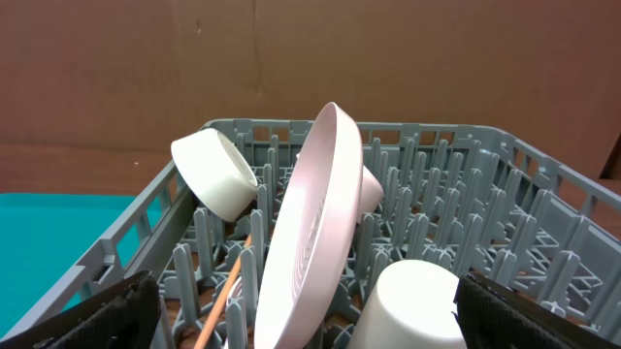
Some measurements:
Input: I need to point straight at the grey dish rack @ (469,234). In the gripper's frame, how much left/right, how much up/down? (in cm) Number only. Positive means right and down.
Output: [+15, +11]
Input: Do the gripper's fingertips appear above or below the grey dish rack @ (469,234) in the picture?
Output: below
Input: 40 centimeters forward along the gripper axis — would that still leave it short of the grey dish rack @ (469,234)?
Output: nope
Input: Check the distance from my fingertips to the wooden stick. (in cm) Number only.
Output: 19
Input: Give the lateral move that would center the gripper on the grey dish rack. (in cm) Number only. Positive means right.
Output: +15
